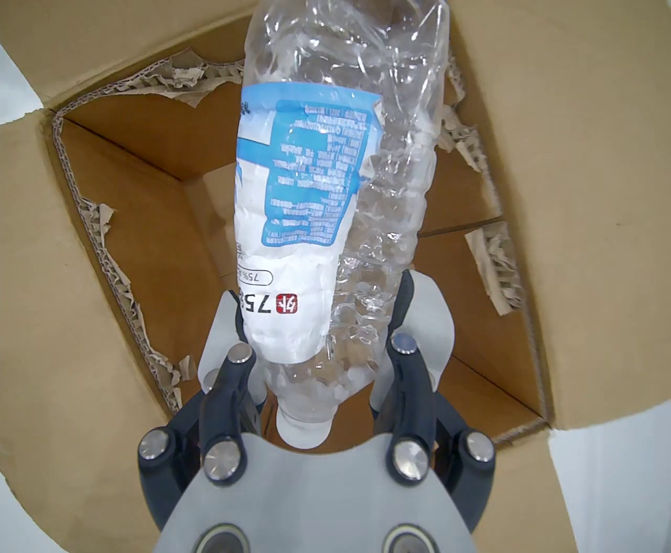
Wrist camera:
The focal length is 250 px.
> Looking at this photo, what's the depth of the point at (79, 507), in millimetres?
I'd say 135 mm.
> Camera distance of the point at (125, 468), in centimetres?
Around 13.9 cm.
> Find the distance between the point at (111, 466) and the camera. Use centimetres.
About 13.8 cm.
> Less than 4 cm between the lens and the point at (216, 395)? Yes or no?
No
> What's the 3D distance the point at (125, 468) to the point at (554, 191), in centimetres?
It comes to 28.6 cm.
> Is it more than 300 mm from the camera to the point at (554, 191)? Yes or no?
No
